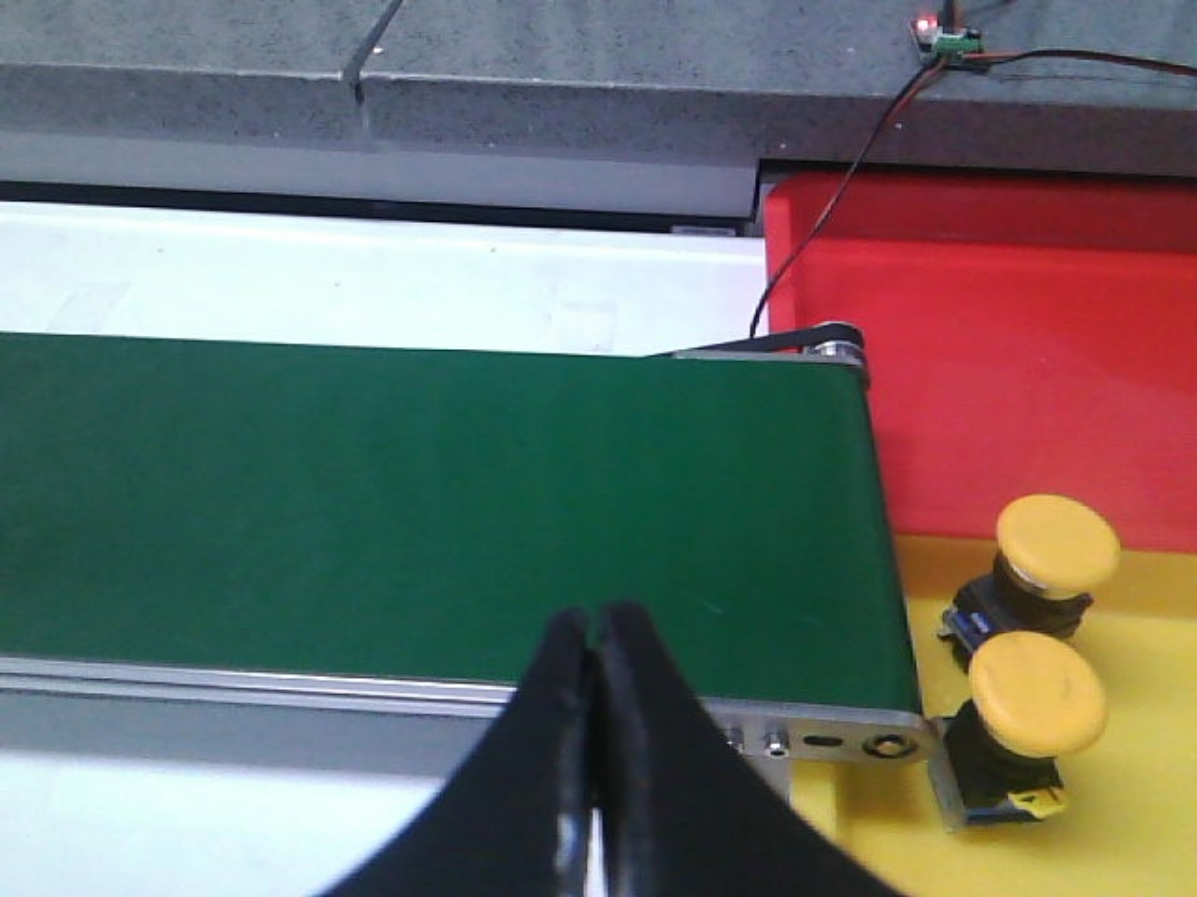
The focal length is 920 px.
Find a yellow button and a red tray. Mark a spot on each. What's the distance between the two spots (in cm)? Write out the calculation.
Yellow button: at (1037, 692), depth ≈ 26.6 cm
Red tray: at (1023, 307), depth ≈ 49.5 cm
Offset in the image plane ≈ 17.4 cm
Depth offset = 49.5 - 26.6 = 22.9 cm
Straight-line distance = sqrt(offset in the image plane^2 + depth offset^2) = sqrt(17.4^2 + 22.9^2) = 28.8 cm
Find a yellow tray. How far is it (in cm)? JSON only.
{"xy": [1124, 840], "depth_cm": 30.9}
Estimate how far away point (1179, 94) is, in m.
0.46
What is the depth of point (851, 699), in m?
0.28
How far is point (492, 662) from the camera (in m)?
0.29
